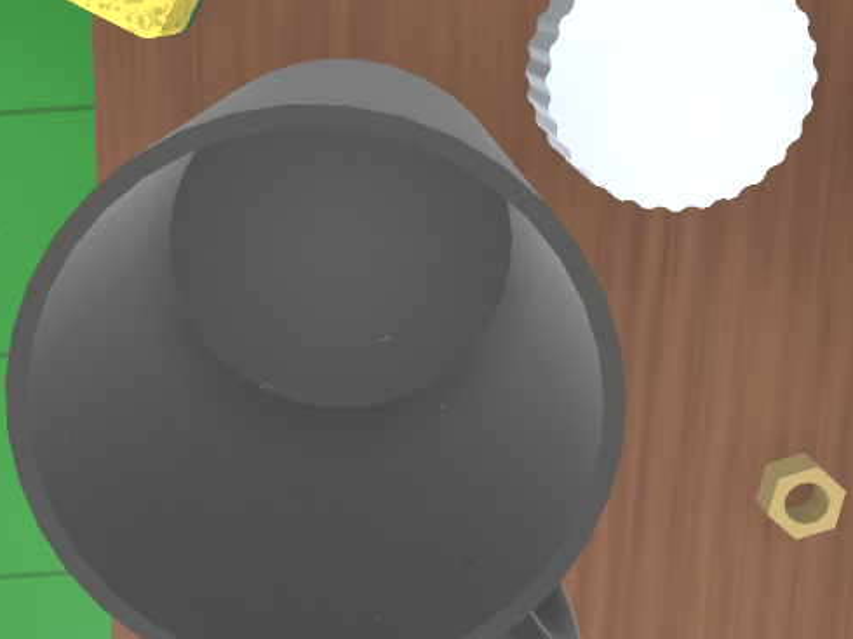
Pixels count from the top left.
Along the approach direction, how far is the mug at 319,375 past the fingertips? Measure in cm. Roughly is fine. 15
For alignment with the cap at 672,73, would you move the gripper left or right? right
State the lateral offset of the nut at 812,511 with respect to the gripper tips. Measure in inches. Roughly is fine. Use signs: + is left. -4
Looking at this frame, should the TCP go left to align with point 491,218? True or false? false
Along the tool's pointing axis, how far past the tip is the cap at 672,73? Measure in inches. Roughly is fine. 5
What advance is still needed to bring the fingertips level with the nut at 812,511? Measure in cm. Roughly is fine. 14
